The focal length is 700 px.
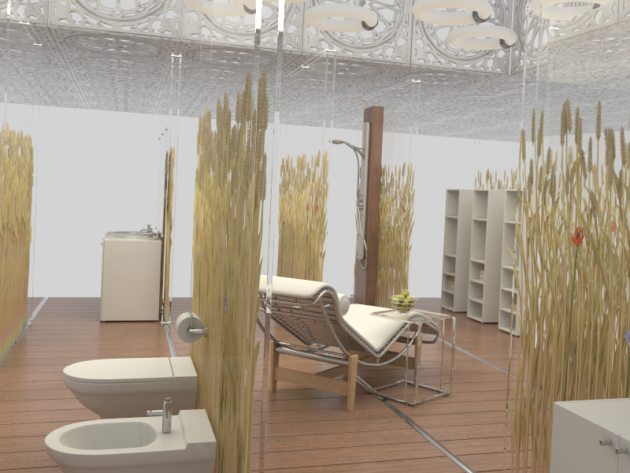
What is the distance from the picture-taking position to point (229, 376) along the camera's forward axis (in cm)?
242

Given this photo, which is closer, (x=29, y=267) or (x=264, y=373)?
(x=264, y=373)

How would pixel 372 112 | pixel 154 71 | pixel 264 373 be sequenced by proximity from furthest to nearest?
pixel 154 71 → pixel 372 112 → pixel 264 373

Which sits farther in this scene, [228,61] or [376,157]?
[376,157]

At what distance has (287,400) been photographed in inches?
178

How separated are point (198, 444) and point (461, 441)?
1.78 metres

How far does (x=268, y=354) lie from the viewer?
2.22 meters

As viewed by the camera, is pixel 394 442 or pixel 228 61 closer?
pixel 228 61

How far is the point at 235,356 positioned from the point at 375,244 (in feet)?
19.7

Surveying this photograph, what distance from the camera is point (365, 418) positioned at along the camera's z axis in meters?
4.19

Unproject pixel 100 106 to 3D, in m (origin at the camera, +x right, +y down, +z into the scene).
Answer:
(-4.00, -2.42, 13.15)

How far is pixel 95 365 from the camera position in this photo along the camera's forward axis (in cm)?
351

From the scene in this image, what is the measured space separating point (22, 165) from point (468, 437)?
13.2 feet

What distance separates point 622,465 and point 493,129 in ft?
22.2

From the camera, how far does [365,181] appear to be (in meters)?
8.24

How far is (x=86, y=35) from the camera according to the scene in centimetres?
693

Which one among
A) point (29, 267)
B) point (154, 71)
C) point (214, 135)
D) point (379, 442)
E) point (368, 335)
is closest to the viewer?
point (214, 135)

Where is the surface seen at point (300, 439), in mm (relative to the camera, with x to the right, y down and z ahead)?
(-77, 1092, 3807)

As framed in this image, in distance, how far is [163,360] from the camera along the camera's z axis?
3651mm

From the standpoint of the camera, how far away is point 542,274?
2.79 meters

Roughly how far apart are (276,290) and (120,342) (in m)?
2.44

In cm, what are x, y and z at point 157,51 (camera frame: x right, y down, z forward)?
(-169, -200, 757)

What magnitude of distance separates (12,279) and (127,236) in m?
2.02
